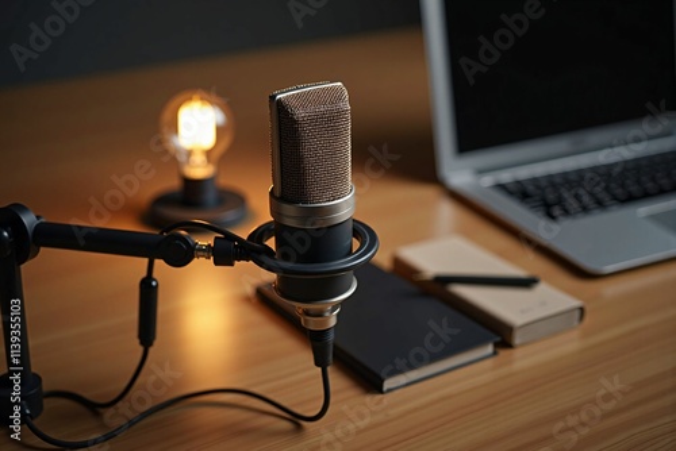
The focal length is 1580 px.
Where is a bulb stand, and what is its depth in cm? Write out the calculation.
Position in the image: (198, 204)
Opposite edges: (148, 211), (245, 201)
Size in the image = sqrt((245 - 148)**2 + (211 - 201)**2) = 98 px
Physical size ~ 9.1 cm
Distance = focal length * physical size / size in the image = 1580 * 9.1 / 98 = 146.7 cm
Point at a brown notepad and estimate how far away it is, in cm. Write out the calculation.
Position in the image: (491, 300)
Opposite edges: (399, 249), (572, 327)
Size in the image = sqrt((572 - 399)**2 + (327 - 249)**2) = 190 px
Physical size ~ 15.8 cm
Distance = focal length * physical size / size in the image = 1580 * 15.8 / 190 = 131.4 cm
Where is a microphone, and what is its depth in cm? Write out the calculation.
Position in the image: (312, 201)
Opposite edges: (310, 85), (318, 363)
Size in the image = sqrt((318 - 310)**2 + (363 - 85)**2) = 278 px
Physical size ~ 18.3 cm
Distance = focal length * physical size / size in the image = 1580 * 18.3 / 278 = 104.0 cm
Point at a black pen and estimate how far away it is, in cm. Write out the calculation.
Position in the image: (479, 280)
Opposite edges: (413, 277), (538, 281)
Size in the image = sqrt((538 - 413)**2 + (281 - 277)**2) = 125 px
Physical size ~ 10.6 cm
Distance = focal length * physical size / size in the image = 1580 * 10.6 / 125 = 134.0 cm
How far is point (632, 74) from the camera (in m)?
1.602
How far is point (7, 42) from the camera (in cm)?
188.0
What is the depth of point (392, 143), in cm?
166.0
